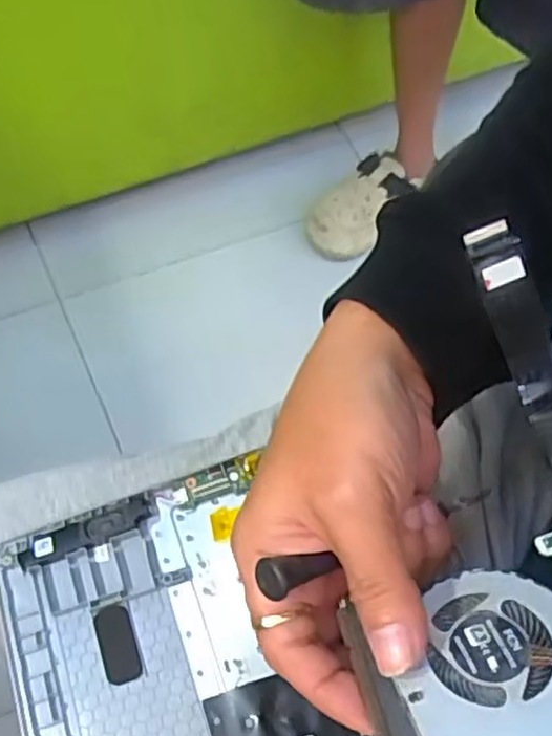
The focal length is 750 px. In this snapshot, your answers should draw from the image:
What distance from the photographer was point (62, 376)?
1.259m

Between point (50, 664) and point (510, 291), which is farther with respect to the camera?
point (50, 664)

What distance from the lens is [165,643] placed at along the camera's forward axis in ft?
1.193

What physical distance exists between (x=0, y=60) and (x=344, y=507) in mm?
1102

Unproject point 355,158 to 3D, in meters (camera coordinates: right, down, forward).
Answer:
(0.135, -0.352, 1.394)

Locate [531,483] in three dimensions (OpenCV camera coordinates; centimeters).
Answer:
(13.5, 6.4, 40.2)

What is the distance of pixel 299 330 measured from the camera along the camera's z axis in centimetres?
135.1

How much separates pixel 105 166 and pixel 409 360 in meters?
1.211

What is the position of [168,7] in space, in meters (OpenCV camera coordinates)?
(-0.156, -0.498, 1.153)

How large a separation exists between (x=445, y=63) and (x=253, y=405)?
62.4 cm

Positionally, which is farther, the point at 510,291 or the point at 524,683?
the point at 510,291

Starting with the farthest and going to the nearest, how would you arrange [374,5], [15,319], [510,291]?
[15,319] > [374,5] > [510,291]

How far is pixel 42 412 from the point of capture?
126.8 cm

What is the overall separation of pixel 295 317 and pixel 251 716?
1.032m

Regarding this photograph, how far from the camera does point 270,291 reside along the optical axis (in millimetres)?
1314

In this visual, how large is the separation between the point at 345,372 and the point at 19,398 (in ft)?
3.522

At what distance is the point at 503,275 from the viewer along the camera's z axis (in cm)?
30.1

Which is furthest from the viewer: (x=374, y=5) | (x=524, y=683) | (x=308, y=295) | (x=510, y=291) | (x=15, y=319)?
(x=308, y=295)

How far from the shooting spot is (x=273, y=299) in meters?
1.317

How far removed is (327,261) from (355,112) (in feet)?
0.939

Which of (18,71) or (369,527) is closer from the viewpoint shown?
(369,527)

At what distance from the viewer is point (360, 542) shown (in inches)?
9.86

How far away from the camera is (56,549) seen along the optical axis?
0.386 metres
